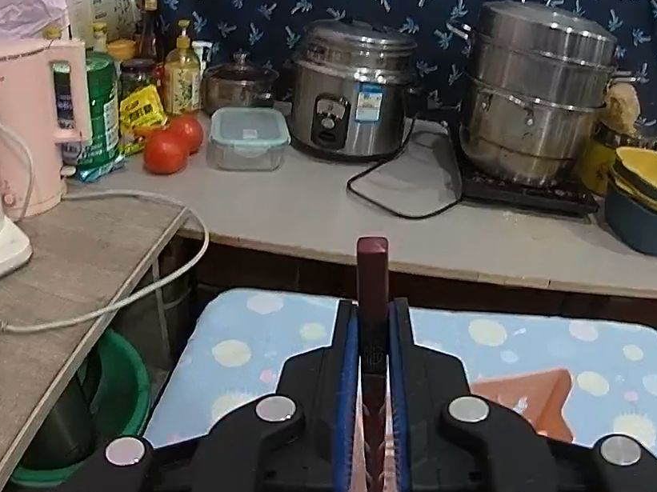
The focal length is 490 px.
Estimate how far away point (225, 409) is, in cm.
46.9
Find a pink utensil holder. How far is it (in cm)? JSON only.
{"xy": [524, 398], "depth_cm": 38.7}
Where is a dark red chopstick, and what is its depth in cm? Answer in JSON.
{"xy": [374, 274], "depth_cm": 10.7}
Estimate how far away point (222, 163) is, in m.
0.890
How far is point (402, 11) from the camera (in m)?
1.127
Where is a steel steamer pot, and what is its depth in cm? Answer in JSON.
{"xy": [536, 102], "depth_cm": 81.6}
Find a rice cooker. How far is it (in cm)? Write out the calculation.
Position in the image: (352, 102)
Endpoints: (348, 158), (354, 22)
Size in pixels = sqrt((354 - 348)^2 + (158 - 22)^2) = 136 px
Real size: about 26.8 cm
Distance from the camera = focal length * real size / size in pixels = 490 * 26.8 / 136 = 96.6 cm
